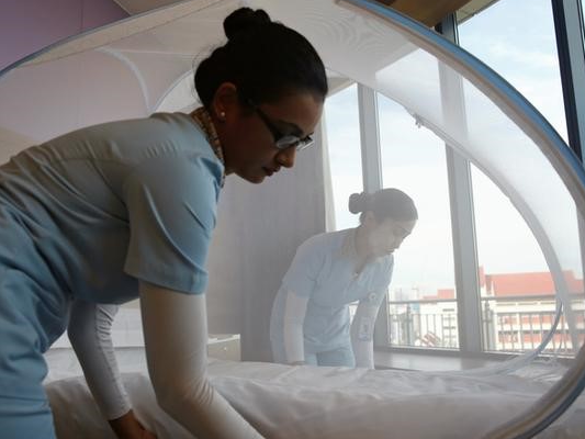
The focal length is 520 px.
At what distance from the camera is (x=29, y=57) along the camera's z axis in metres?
1.44

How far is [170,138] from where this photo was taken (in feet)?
2.05

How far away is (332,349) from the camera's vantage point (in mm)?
1472

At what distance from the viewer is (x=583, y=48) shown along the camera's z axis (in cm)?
184

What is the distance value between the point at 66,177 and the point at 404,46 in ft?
2.87

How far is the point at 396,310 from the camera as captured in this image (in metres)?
1.44

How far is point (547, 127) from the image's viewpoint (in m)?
0.89

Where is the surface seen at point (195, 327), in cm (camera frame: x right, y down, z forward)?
(-11, 12, 57)

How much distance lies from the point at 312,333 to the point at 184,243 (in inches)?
39.2

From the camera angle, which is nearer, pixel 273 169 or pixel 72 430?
pixel 273 169

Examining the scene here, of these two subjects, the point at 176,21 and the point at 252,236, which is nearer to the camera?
the point at 176,21

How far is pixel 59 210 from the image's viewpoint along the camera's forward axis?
0.60 m

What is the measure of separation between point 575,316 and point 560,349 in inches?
6.1

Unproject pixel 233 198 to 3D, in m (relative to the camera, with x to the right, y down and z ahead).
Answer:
(-0.19, -0.07, 1.70)

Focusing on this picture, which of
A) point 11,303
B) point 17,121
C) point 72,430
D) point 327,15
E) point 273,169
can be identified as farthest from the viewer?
point 17,121

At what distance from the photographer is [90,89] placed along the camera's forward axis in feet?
5.19

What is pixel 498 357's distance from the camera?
4.40ft

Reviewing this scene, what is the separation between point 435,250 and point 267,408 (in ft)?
2.35

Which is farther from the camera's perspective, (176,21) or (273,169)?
(176,21)

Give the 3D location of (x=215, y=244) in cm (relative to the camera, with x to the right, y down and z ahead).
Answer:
(-25, 8, 169)

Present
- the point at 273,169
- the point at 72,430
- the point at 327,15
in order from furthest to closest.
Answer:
the point at 327,15, the point at 72,430, the point at 273,169

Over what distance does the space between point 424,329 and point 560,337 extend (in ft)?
1.28

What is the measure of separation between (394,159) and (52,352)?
117 centimetres
